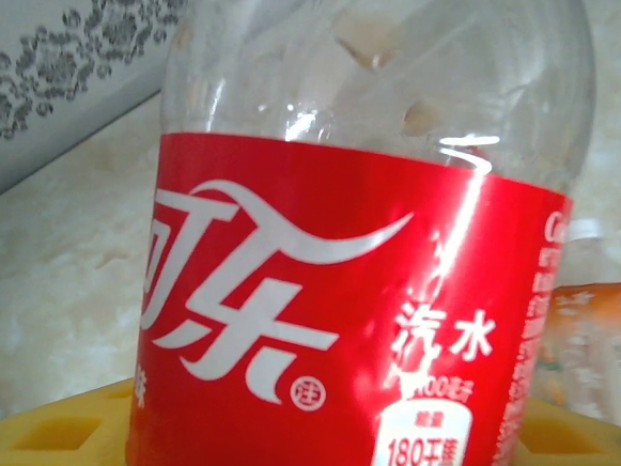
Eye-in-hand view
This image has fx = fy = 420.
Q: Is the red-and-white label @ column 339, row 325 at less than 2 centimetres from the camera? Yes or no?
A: no
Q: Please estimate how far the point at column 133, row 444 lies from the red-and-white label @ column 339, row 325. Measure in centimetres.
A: 3.7 centimetres
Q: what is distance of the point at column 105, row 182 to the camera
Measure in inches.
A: 14.8 inches
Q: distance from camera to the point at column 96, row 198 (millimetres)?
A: 370 millimetres
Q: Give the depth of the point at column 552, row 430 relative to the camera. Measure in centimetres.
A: 7.0 centimetres
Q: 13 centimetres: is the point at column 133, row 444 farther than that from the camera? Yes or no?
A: no
